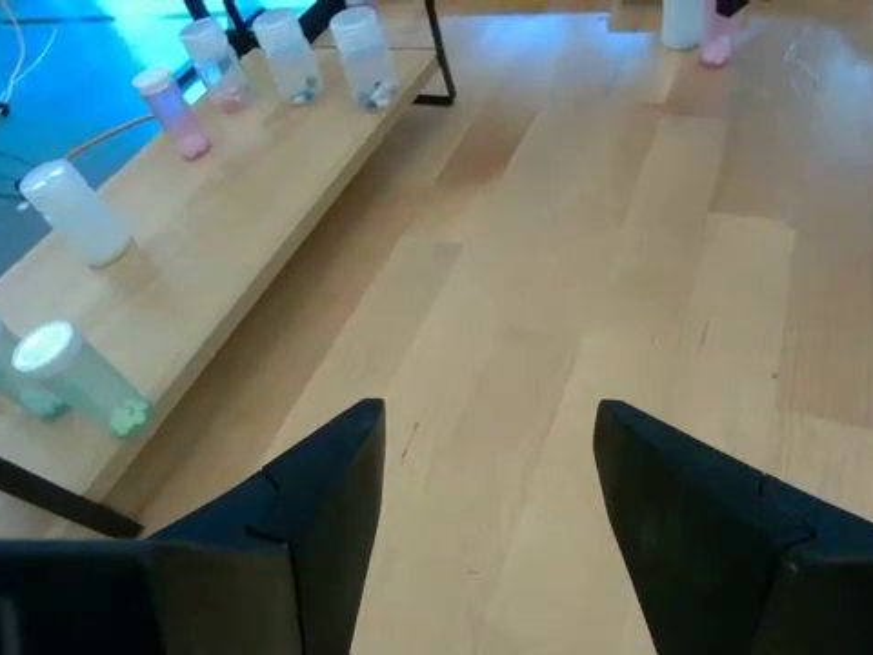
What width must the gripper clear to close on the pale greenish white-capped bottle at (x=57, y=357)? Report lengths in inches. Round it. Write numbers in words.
one inch
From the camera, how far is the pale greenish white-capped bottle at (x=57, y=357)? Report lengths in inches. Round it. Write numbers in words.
ten inches
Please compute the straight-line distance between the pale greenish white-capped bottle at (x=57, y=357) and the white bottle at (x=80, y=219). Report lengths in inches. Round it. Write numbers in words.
six inches
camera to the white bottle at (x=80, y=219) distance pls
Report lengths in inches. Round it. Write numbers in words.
fourteen inches
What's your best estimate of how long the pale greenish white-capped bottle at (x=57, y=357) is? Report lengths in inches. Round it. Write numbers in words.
three inches
